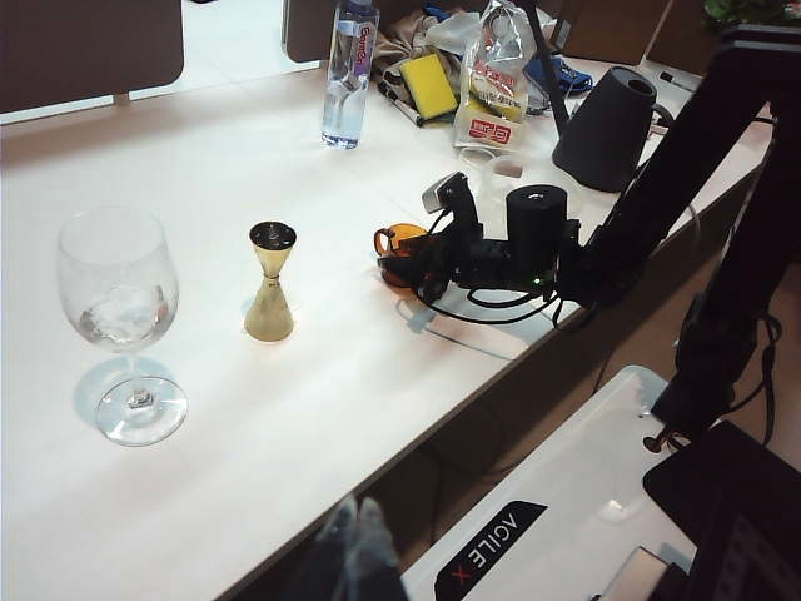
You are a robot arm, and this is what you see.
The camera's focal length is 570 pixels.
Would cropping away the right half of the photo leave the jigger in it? yes
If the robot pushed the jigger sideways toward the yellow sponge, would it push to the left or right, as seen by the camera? right
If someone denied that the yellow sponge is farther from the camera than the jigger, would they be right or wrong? wrong
